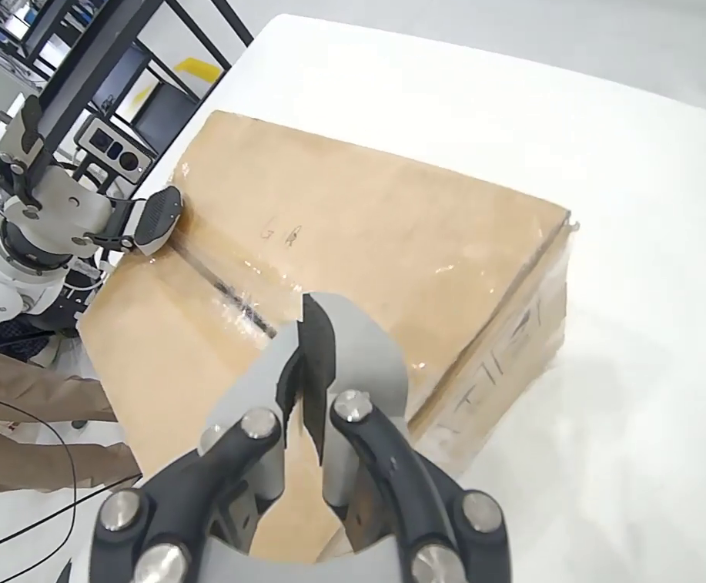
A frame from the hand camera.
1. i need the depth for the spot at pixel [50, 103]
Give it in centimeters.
81 centimeters.
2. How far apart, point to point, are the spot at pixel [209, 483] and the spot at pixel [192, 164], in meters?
0.31 meters.
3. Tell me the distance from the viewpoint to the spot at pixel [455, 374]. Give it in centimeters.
17 centimeters.
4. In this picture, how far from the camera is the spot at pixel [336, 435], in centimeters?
8 centimeters.
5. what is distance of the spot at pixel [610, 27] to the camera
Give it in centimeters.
108 centimeters.
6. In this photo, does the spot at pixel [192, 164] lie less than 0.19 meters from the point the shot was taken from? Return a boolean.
False
